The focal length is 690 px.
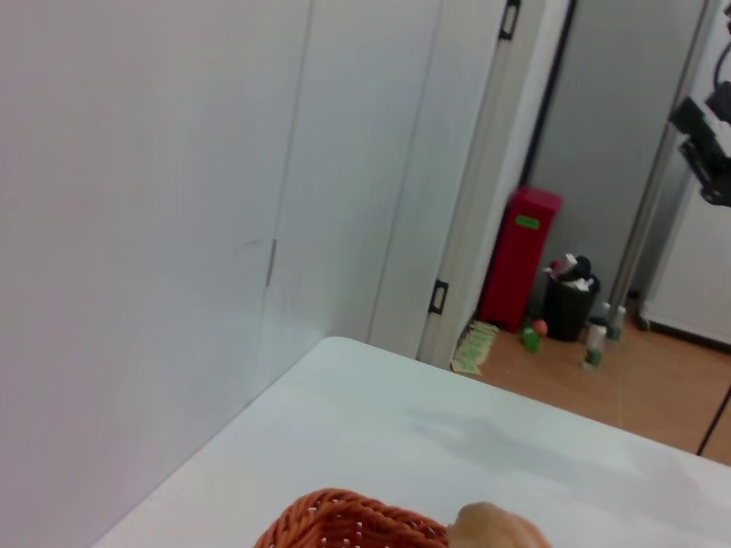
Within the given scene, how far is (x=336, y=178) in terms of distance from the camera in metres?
0.728

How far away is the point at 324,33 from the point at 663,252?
252.0 cm

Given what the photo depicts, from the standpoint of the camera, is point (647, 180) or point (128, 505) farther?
point (647, 180)

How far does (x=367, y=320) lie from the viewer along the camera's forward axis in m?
1.014

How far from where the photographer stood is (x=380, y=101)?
802 millimetres

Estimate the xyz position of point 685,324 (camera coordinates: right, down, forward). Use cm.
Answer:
(132.6, 19.4, 284.1)

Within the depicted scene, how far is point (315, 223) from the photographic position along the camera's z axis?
27.63 inches

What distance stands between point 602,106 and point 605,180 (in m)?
0.272

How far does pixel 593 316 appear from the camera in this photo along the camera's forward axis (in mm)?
2709

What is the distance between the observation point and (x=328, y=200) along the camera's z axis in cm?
72.2

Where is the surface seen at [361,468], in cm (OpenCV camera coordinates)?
(0.3, 17.2, 62.3)

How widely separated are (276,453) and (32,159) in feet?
1.215

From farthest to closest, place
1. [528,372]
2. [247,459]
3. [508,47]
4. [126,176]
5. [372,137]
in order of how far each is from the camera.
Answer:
[528,372]
[508,47]
[372,137]
[247,459]
[126,176]

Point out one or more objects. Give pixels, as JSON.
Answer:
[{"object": "bread", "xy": [493, 529]}]

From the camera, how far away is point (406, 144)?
958mm

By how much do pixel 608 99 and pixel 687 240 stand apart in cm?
66.5

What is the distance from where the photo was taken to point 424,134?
41.02 inches
